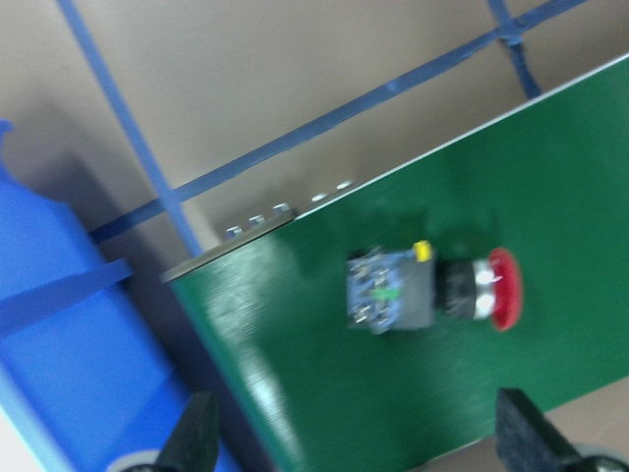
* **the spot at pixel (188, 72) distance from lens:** 11.6 inches
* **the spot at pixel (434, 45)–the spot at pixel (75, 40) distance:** 9.1 inches
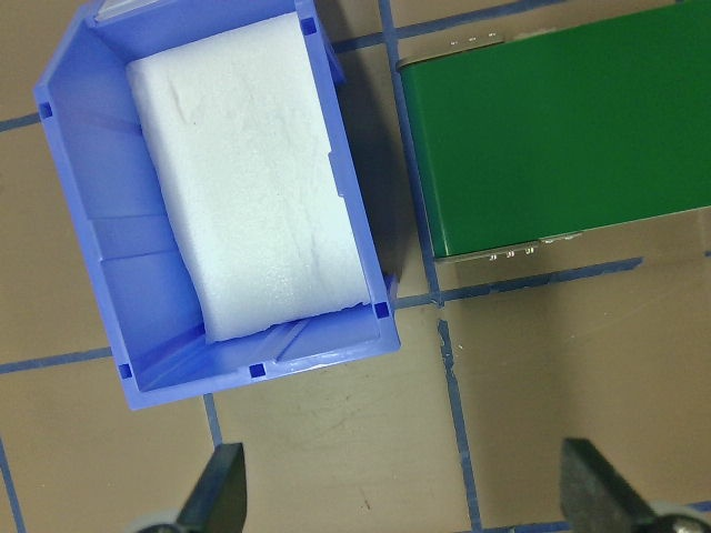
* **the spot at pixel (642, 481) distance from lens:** 18.9 inches
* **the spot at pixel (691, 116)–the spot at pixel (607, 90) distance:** 2.5 inches
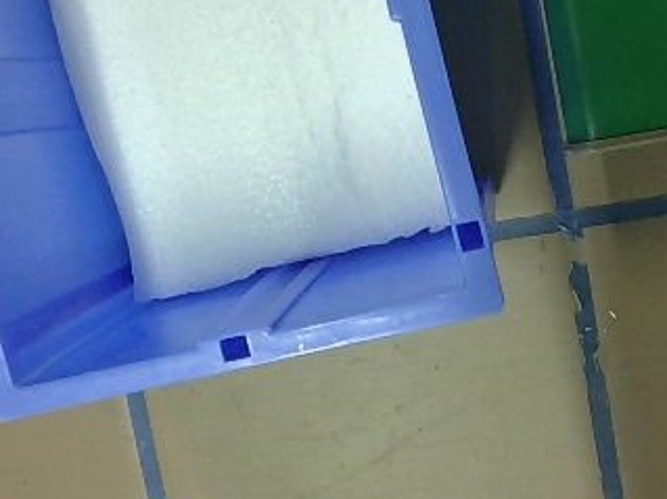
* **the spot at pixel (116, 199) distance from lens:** 18.5 inches
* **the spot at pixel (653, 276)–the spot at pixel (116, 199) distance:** 10.3 inches
